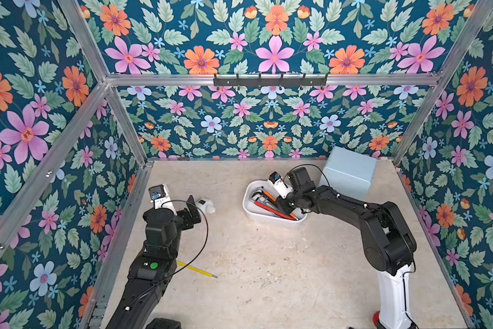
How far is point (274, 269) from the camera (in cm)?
90.3
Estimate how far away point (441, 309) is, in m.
0.83
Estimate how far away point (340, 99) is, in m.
1.04
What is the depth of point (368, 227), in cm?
55.6
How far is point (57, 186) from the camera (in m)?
0.76
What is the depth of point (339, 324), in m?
0.80
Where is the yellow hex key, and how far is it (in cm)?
(181, 264), 91.3 cm
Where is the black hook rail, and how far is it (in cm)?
(243, 79), 93.4 cm
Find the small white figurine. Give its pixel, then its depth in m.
(205, 204), 1.028 m
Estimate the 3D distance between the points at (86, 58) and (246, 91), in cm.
54.3
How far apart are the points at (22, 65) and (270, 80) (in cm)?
69.3
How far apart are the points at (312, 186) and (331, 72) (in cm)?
43.8
